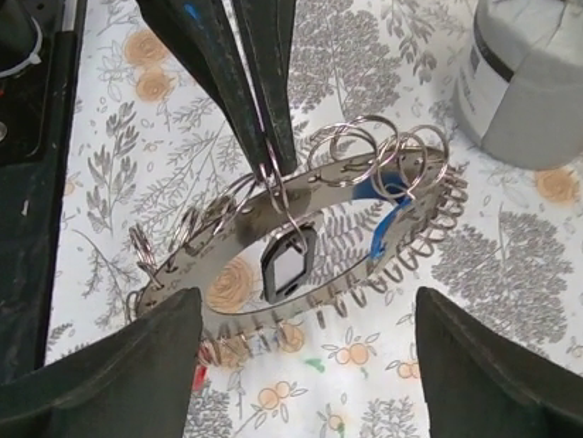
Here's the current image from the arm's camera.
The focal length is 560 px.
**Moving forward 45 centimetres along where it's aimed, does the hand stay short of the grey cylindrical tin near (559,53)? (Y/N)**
N

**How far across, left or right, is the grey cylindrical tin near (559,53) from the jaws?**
Looks like 13.4 centimetres to the right.

